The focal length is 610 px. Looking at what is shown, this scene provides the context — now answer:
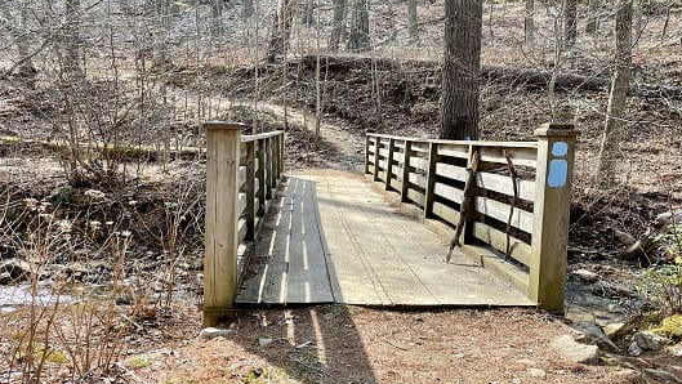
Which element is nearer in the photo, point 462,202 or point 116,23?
point 462,202

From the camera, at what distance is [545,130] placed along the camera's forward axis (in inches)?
161

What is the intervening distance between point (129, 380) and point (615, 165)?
394 inches

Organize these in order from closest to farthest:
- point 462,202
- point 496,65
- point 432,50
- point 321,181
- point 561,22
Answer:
point 462,202 → point 561,22 → point 321,181 → point 496,65 → point 432,50

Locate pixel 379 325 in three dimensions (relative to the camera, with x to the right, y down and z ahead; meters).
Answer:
(0.24, 0.83, 3.83)

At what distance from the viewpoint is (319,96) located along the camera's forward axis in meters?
15.9

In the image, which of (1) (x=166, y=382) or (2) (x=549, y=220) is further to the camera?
(2) (x=549, y=220)

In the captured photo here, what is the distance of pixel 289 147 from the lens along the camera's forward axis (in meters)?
16.4

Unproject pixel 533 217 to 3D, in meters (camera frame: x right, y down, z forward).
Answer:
(1.39, 0.18, 4.41)

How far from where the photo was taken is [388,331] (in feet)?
12.3

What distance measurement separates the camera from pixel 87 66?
35.4 ft

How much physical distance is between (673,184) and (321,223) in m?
6.25

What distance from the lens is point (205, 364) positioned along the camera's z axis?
328 cm

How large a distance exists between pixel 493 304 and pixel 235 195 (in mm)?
1877

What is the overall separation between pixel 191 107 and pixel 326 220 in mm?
9440

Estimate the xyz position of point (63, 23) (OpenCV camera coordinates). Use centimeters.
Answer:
(-386, -235, 872)

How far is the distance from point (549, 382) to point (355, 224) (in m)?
4.17

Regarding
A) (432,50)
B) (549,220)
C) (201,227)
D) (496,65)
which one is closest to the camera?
(549,220)

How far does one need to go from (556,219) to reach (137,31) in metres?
9.26

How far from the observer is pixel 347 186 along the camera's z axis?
11.6m

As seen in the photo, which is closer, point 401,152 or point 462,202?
point 462,202

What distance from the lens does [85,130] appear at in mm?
10525

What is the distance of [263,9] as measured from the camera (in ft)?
69.0
